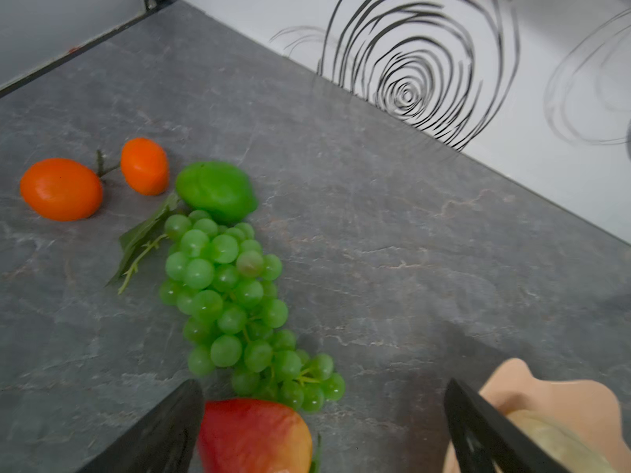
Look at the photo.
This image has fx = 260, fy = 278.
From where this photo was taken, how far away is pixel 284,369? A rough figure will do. ~18 cm
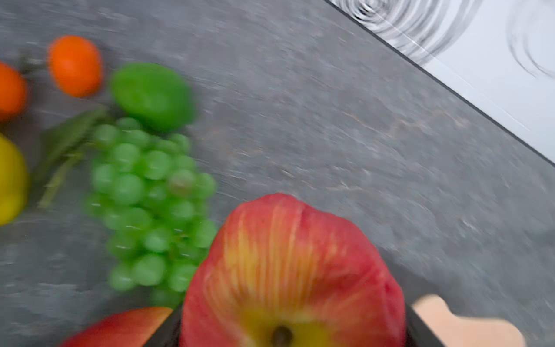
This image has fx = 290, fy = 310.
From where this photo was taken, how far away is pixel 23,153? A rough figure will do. ~22 cm
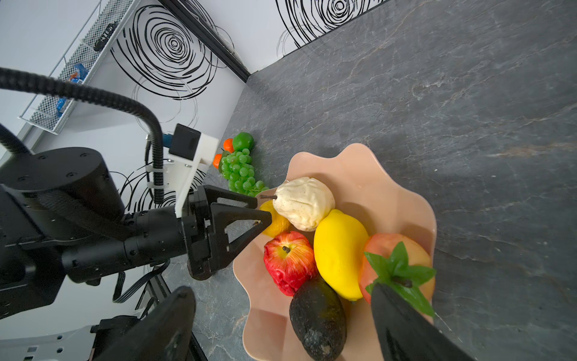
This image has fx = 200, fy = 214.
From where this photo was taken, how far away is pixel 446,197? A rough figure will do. ~22 cm
